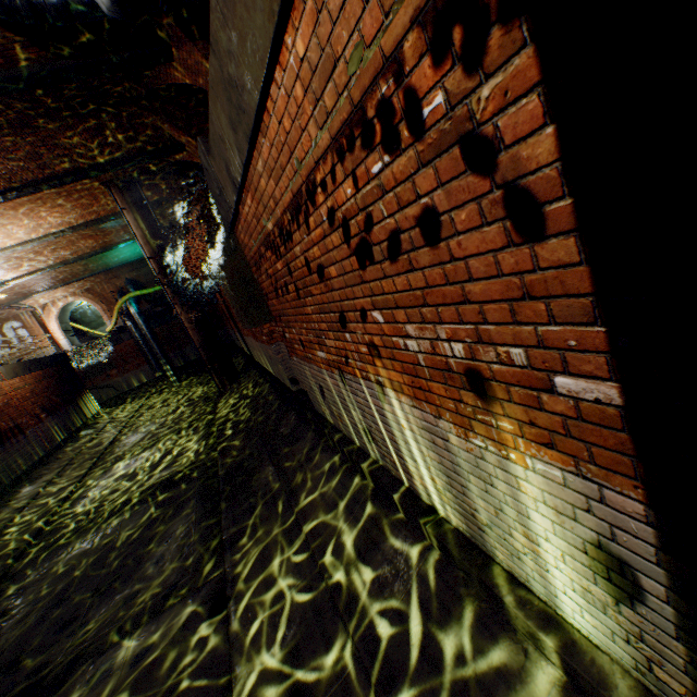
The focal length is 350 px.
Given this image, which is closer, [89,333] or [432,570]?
[432,570]

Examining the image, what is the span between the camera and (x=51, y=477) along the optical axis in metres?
13.2

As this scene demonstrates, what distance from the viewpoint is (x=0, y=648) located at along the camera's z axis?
576cm

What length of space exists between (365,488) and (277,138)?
12.5ft

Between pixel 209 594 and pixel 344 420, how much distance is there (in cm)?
285

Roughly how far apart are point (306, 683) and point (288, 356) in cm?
598

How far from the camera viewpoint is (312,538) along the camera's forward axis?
4375 mm

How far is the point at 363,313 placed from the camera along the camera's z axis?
262 centimetres

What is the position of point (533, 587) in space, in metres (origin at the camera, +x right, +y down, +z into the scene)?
(1.20, 1.55, 2.27)

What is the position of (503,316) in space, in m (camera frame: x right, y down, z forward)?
(0.62, -0.13, 1.40)

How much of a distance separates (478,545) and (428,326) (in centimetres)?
192

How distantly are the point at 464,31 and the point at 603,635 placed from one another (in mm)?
2735

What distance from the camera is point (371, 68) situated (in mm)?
1399

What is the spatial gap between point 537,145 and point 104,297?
35.1 meters

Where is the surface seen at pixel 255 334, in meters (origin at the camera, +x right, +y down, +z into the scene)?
(-2.85, -0.42, 10.68)

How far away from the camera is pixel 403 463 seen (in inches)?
137

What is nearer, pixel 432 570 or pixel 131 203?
pixel 432 570

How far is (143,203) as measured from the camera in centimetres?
1478

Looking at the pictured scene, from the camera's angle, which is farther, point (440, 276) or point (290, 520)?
point (290, 520)

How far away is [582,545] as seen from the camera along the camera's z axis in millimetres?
1630

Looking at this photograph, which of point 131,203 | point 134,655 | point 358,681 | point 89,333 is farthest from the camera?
point 89,333

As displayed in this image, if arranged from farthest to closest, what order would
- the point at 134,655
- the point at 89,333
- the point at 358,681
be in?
the point at 89,333 → the point at 134,655 → the point at 358,681

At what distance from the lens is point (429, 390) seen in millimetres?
2258
